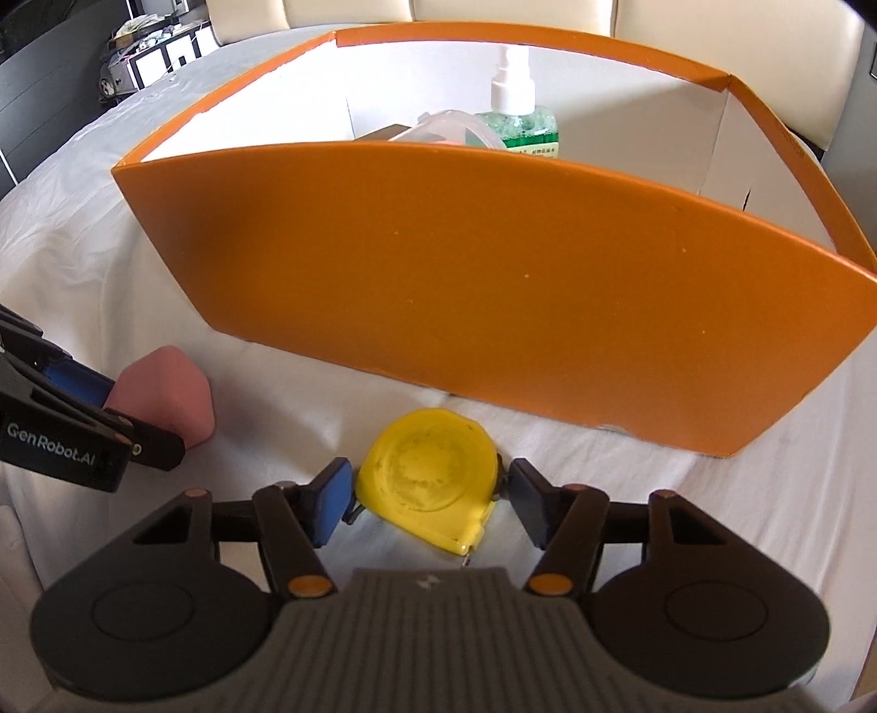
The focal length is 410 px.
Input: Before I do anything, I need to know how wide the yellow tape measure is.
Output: ~4.4 cm
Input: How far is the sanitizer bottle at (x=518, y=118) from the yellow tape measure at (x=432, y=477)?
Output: ~17.0 cm
